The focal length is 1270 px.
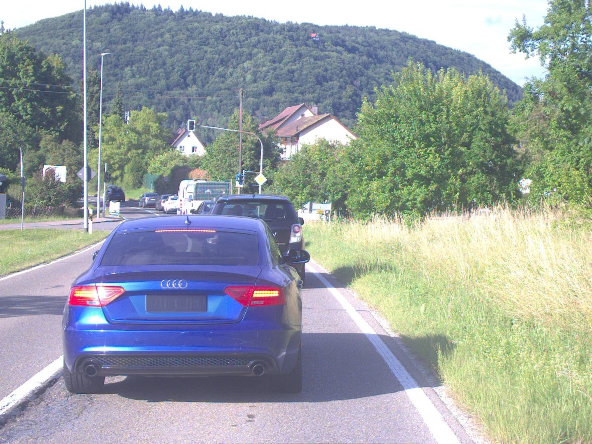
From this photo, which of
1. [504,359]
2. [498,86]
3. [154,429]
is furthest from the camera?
[498,86]

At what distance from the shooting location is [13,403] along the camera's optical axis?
9.40 metres

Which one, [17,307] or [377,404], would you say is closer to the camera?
[377,404]

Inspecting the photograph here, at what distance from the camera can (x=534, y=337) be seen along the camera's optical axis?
11.3m

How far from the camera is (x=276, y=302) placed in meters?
8.98

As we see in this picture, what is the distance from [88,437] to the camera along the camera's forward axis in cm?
807

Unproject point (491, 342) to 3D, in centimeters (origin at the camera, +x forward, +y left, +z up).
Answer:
(1135, -176, -107)

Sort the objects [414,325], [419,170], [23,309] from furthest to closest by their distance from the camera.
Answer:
[419,170] > [23,309] > [414,325]

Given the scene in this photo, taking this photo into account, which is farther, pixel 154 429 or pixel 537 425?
pixel 154 429

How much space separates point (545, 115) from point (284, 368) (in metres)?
36.4

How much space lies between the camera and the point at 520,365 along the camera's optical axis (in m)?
10.1

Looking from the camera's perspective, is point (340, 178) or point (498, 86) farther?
point (340, 178)

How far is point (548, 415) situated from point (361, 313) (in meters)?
8.88

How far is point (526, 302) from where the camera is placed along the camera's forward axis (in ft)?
51.8

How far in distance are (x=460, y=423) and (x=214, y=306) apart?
1909 millimetres

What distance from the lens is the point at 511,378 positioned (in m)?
9.80

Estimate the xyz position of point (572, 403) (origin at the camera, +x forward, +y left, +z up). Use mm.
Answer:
(8061, -1762, -1152)

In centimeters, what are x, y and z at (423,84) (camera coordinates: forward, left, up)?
(4747, -479, 512)

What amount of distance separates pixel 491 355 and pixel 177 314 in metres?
3.44

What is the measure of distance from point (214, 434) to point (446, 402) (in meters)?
2.14

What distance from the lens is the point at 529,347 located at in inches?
425

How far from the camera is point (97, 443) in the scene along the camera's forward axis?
8.02 metres

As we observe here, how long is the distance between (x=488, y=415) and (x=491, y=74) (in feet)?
182
